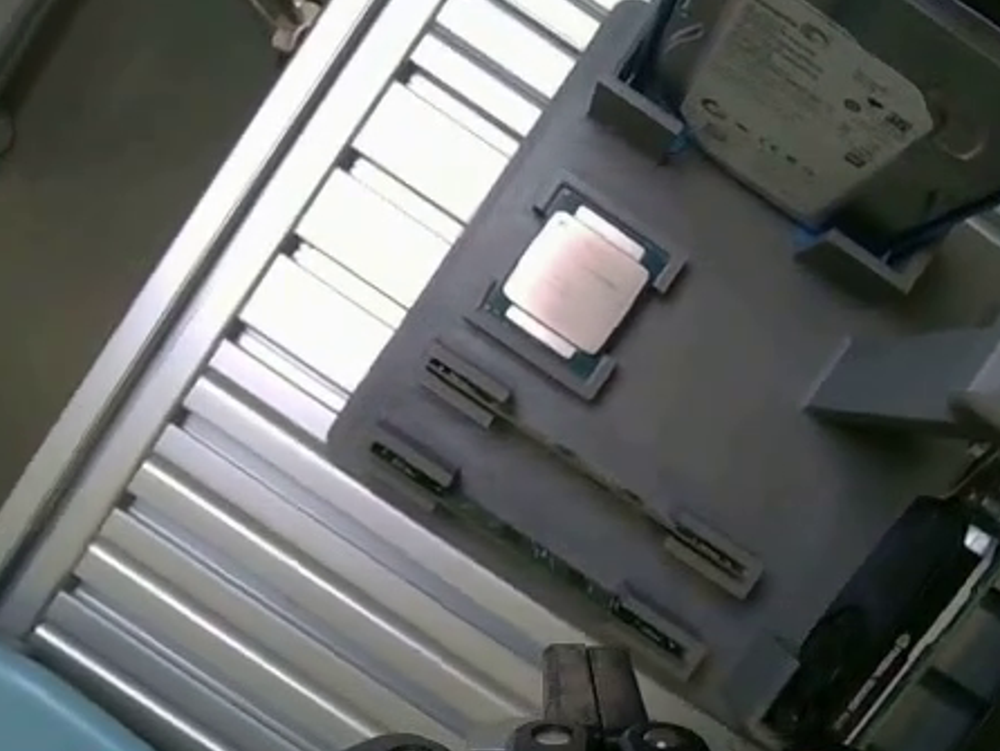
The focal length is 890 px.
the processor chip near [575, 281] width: 4.2 centimetres.
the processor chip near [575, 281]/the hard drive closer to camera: The hard drive.
